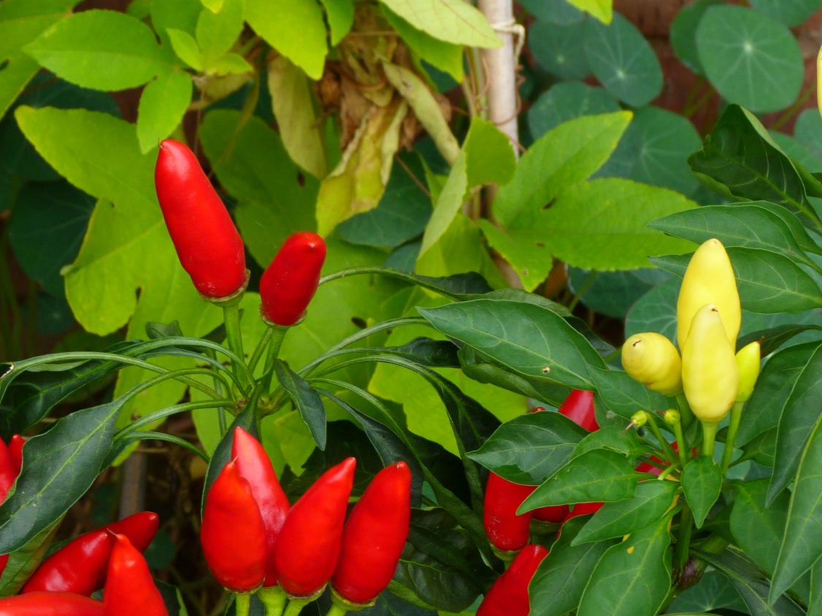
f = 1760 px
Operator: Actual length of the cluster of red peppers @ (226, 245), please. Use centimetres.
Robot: 5.5 cm.
